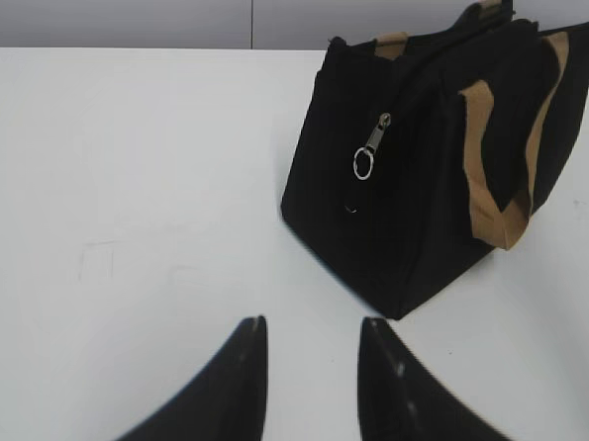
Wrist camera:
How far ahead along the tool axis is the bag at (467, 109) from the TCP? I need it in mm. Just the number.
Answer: 188
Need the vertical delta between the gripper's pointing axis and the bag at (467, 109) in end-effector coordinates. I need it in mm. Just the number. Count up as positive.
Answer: 36
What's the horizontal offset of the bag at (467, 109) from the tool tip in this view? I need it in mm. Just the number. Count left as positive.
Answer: -90
